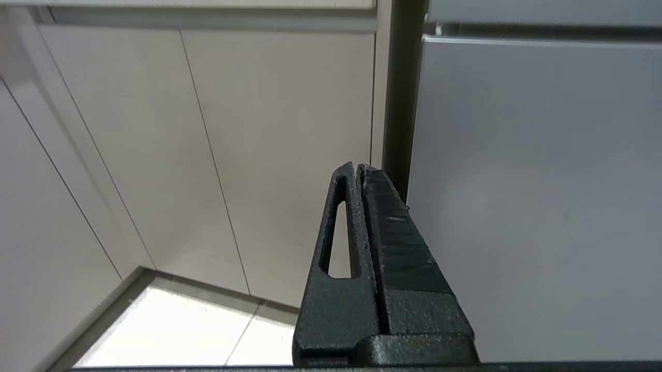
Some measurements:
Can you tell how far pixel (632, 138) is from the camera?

The camera is 13.9in from pixel (632, 138).

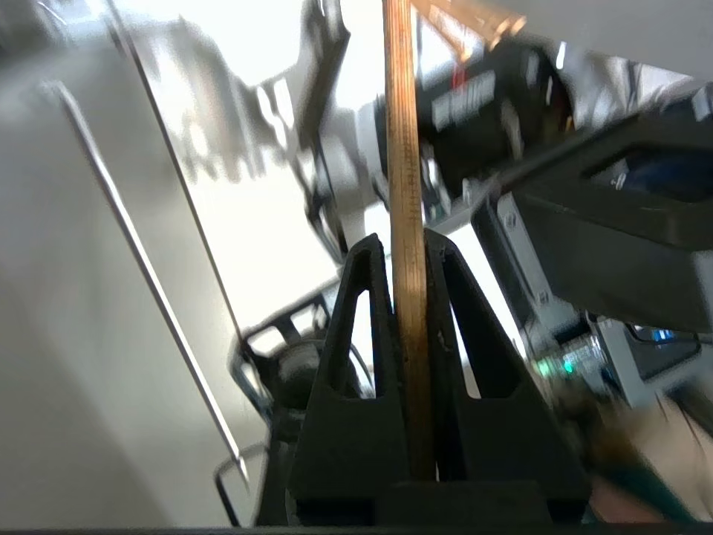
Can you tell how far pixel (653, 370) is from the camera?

The camera is 18.7in from pixel (653, 370).

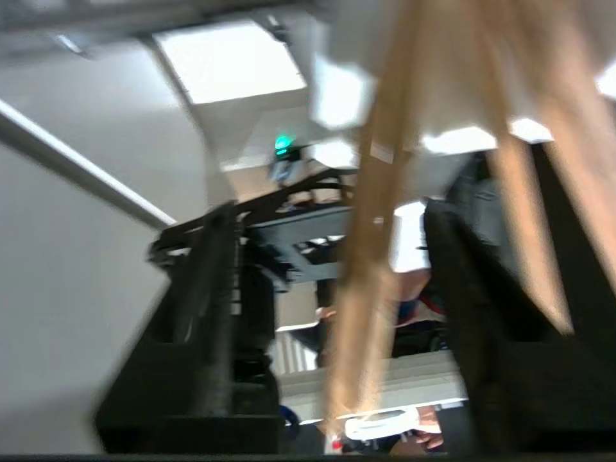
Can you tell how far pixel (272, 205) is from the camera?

The camera is 13.8in from pixel (272, 205).

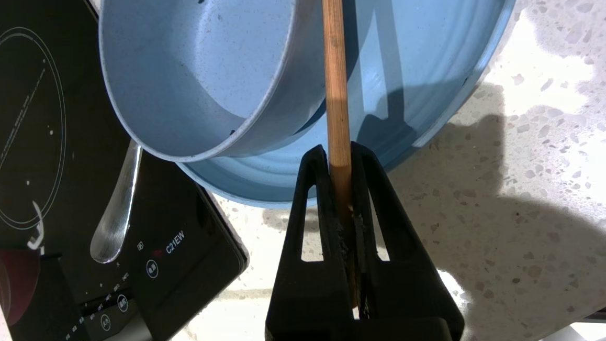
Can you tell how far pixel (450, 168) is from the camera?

The camera is 5.7in from pixel (450, 168).

